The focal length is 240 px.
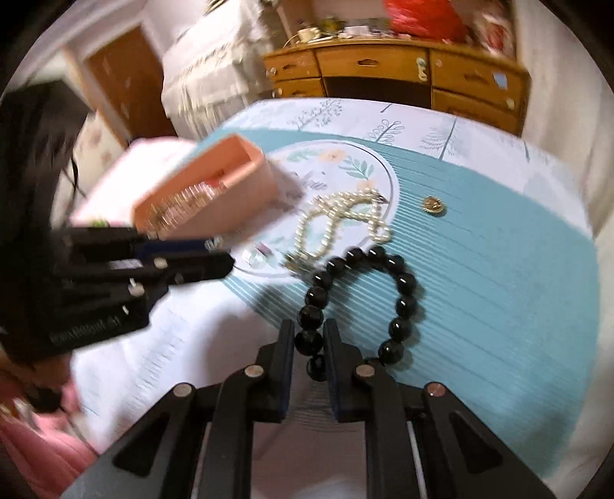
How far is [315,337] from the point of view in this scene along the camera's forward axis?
0.120 meters

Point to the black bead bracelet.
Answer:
(361, 296)

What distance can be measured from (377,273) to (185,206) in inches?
7.55

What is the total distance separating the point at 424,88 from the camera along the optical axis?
589 mm

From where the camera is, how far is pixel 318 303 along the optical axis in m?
0.144

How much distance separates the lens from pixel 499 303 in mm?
122

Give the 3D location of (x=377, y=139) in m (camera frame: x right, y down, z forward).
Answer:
(0.084, -0.152, 0.249)

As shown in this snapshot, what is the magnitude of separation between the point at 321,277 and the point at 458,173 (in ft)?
0.589

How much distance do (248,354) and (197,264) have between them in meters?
0.075

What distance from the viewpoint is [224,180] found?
0.933 ft

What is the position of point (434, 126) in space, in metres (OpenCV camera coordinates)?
(0.170, -0.186, 0.242)

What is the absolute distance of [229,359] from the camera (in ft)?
0.515

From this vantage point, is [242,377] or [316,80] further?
[316,80]

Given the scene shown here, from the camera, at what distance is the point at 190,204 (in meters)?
0.215

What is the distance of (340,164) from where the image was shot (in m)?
0.237

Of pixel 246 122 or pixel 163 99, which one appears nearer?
pixel 246 122

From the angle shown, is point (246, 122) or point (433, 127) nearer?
point (433, 127)

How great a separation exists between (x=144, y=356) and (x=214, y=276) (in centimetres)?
14.0
